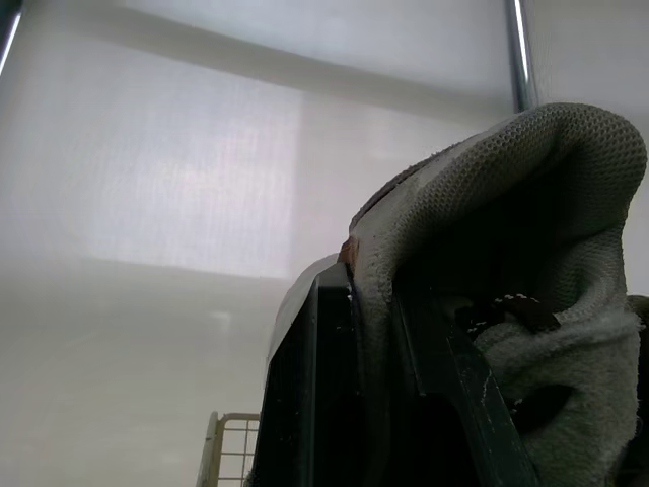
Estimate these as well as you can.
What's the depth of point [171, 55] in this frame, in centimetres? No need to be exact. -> 84 centimetres
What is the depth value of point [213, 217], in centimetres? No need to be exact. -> 77 centimetres
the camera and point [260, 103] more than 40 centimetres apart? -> yes
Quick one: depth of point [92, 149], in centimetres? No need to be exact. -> 76 centimetres
